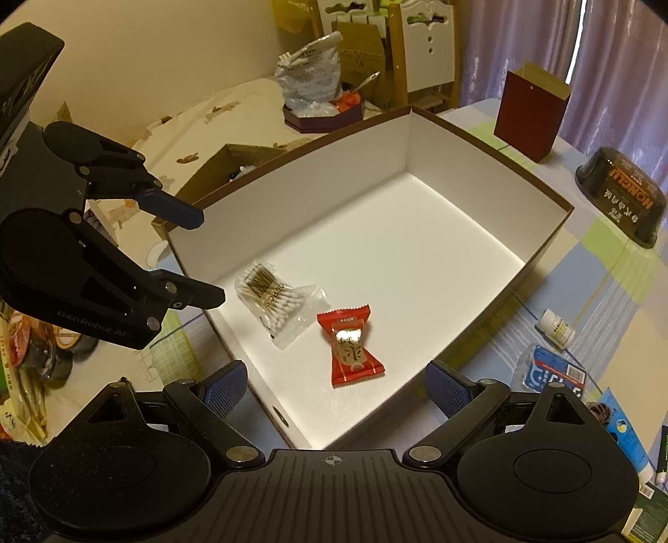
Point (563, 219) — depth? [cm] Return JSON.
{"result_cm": 25.0}
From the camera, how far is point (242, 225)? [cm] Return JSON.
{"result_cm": 32.9}
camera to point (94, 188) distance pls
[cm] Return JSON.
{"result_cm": 13.3}
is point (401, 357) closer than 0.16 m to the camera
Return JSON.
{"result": false}
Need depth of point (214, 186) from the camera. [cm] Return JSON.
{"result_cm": 82.0}
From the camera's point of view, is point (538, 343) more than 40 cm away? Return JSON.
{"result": false}
